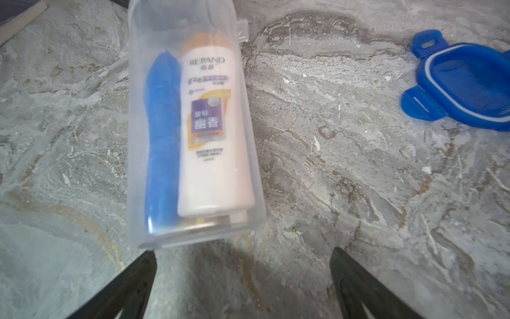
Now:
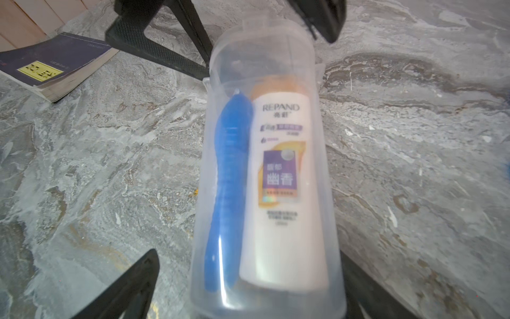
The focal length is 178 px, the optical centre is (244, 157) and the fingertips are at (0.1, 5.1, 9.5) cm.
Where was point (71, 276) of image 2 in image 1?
[19, 237]
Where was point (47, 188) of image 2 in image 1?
out of view
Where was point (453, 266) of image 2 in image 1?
[356, 171]
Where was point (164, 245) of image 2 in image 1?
[118, 194]
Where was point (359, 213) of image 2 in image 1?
[291, 143]
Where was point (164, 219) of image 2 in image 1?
[116, 172]
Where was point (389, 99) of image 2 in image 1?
[319, 50]
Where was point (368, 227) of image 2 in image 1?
[298, 153]
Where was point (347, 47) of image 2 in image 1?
[287, 6]
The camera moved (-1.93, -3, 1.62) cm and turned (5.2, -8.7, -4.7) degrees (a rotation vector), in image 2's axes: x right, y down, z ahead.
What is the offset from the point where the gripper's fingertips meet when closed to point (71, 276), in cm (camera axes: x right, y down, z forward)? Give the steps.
Same point in image 1: (19, 237)
Lens distortion: small
Corrected for the turn = (19, 237) rotated by (-5.2, 8.7, 4.7) degrees = (67, 227)
Shift in y = 227 - 276 = -49 px
Pixels from centre = 227 - 157 = 70 px
Depth = (focal length * move down - pixels from centre * move ahead) / shift = (178 * (-3) - 70 * 1.62) / (-49) = (-534 - 113.4) / (-49) = -647.4 / (-49) = 13.2 cm
Right of the camera ≈ -12.8 cm
Down from the camera ≈ 8.3 cm
Offset = (right, down, depth) - fingertips = (-12.8, 8.3, 13.2) - (0.1, 5.1, 9.5) = (-12.9, 3.2, 3.7) cm
If I closed now, would that point be between the fingertips? no
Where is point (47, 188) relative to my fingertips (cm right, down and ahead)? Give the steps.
Same point in image 1: out of view, so can't triangulate
Estimated depth ≈ 18.8 cm
Right of the camera ≈ -20.8 cm
Down from the camera ≈ 3.0 cm
Offset = (right, down, depth) - fingertips = (-20.8, 3.0, 18.8) - (0.1, 5.1, 9.5) = (-20.9, -2.1, 9.3) cm
If I closed now, would that point be between the fingertips? no
